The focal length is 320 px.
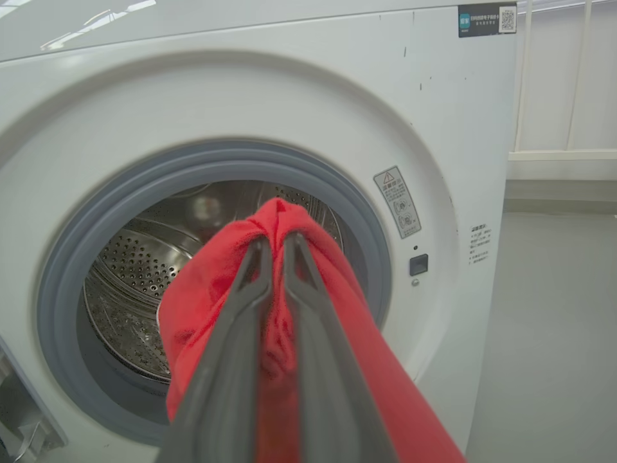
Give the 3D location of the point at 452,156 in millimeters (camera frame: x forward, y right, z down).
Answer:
(310, 135, -71)

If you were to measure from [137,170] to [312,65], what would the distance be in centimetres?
15.4

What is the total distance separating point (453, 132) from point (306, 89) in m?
0.14

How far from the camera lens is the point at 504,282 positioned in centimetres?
107.5

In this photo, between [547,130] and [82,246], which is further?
[547,130]

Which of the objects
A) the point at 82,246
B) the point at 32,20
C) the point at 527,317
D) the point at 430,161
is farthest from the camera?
the point at 527,317

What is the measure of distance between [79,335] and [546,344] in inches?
39.60

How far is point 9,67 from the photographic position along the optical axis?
0.17 meters

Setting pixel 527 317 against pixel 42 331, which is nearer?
pixel 42 331

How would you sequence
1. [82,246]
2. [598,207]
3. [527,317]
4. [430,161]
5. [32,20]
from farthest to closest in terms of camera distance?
[598,207] → [527,317] → [430,161] → [82,246] → [32,20]

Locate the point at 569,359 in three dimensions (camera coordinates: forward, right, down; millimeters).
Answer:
(789, 617, 304)

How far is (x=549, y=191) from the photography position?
60.83 inches

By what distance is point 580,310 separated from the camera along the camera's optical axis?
3.046ft

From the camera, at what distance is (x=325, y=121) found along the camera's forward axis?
0.27m

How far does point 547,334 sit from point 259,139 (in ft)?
3.17

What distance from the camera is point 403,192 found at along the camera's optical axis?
0.33 meters

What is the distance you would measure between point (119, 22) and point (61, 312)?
22.7 centimetres

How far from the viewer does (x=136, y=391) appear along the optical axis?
0.34 m

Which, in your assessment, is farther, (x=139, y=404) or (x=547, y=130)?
(x=547, y=130)

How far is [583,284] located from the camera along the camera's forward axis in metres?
1.02

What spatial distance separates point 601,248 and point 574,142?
846 mm

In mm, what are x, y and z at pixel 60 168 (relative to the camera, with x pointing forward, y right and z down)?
(214, -179, -46)

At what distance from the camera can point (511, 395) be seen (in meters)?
0.73
